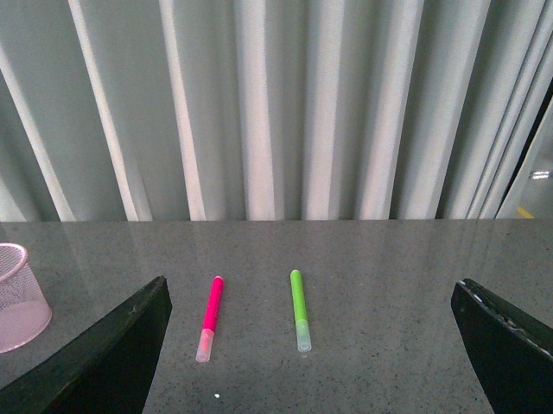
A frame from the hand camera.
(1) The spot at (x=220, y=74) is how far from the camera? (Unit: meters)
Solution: approx. 0.572 m
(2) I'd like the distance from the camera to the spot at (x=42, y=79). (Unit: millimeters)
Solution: approx. 539 mm
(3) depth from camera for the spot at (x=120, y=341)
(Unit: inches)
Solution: approx. 2.9 in
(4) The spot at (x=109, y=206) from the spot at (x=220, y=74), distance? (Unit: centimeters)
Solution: approx. 35.9 cm
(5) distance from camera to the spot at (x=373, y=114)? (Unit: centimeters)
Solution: approx. 57.6 cm
